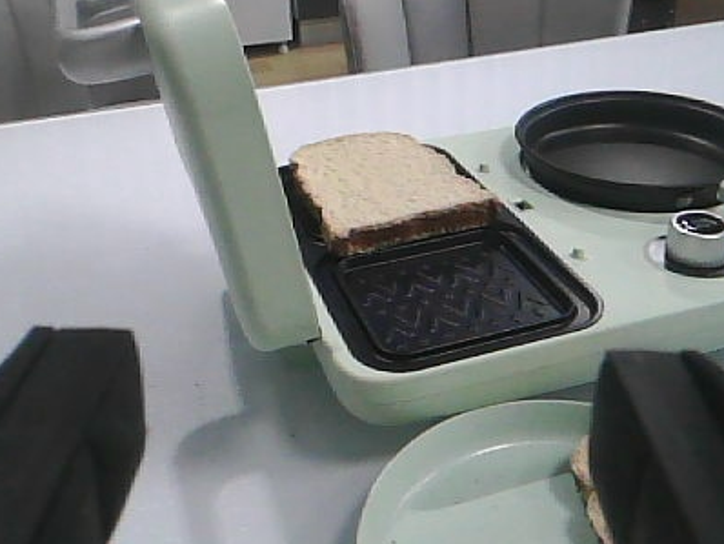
How far into the scene is the spot at pixel (413, 130), counting from the camera?
around 83cm

The spot at pixel (31, 397): less than 5cm from camera? Return a boolean.
false

Tell me the distance from the viewpoint to the spot at pixel (399, 512).
around 42cm

How far from the camera would you say the spot at pixel (306, 255) is?
around 52cm

Could you estimate how far the spot at pixel (392, 170) is from the camera?
around 57cm

